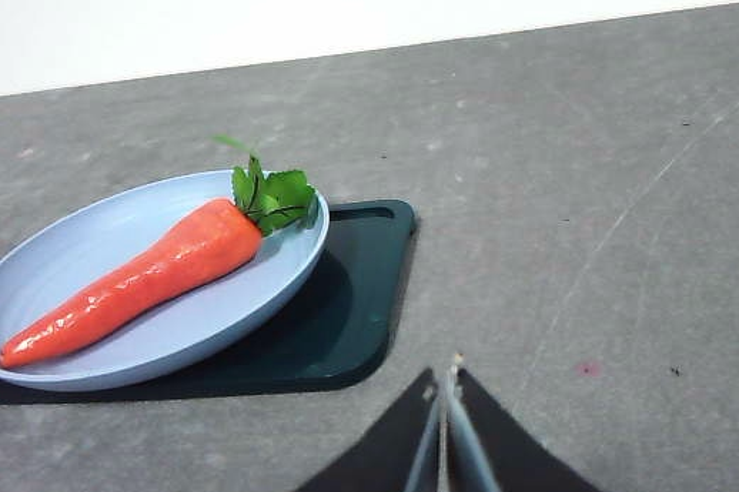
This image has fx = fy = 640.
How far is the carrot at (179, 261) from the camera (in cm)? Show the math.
Real size ~ 16.0 cm
Opposite edges: (53, 357), (300, 171)
Size in pixels = sqrt((300 - 53)**2 + (357 - 171)**2) = 309 px
Depth = focal length * real size / size in pixels = 640 * 16.0 / 309 = 33.1 cm
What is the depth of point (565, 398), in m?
0.27
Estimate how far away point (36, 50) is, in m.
0.75
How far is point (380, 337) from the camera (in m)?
0.31
